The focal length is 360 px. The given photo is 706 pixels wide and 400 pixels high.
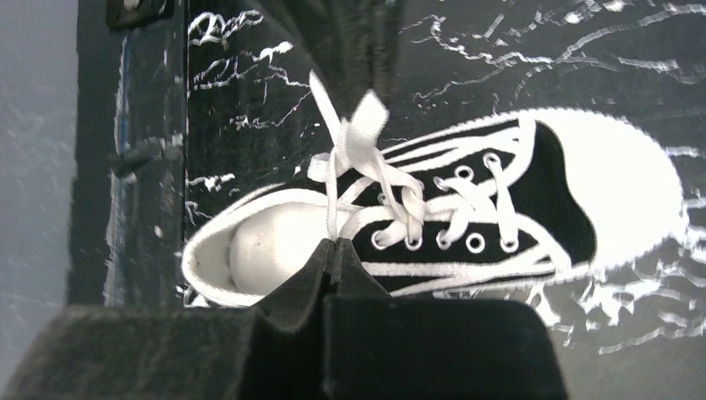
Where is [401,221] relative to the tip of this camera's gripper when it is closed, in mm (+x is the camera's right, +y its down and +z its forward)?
(29, -10, 8)

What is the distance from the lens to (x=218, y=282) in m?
0.19

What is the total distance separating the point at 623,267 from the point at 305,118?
0.705 feet

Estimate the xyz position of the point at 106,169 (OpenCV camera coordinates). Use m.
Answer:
(-0.216, -0.030, 0.312)

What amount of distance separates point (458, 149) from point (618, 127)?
0.08 meters

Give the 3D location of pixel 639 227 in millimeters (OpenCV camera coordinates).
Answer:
(128, 10, 159)

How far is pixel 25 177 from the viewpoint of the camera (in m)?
0.34

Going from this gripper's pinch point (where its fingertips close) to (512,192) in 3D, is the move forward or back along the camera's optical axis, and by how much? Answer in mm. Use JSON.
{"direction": "forward", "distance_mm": 23}

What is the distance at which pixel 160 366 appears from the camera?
3.0cm

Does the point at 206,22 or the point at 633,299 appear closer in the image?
the point at 633,299

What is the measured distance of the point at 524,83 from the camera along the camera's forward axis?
21.9 centimetres

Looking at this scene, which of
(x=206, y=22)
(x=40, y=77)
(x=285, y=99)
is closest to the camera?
(x=285, y=99)

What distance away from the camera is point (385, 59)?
0.10 m

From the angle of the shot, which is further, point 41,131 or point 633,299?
point 41,131

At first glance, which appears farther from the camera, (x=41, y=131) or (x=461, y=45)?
(x=41, y=131)

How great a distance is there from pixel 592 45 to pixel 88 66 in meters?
0.41

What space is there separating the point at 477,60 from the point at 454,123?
0.04 metres

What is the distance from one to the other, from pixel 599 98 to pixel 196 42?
0.30 m

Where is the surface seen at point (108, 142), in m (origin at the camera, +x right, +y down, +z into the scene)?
(-0.217, -0.055, 0.317)

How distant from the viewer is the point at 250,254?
21.0 centimetres

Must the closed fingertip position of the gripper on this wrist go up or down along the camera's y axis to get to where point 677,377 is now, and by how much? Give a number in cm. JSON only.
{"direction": "down", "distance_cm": 6.9}

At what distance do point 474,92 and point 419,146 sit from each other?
0.07 m

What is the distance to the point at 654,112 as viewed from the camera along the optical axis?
0.20m

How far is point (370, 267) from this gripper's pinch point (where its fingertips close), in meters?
0.02

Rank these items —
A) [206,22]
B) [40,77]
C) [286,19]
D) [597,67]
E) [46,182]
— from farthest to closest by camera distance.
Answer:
[40,77] → [46,182] → [206,22] → [597,67] → [286,19]

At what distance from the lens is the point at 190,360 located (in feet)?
0.10

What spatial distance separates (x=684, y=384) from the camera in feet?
0.58
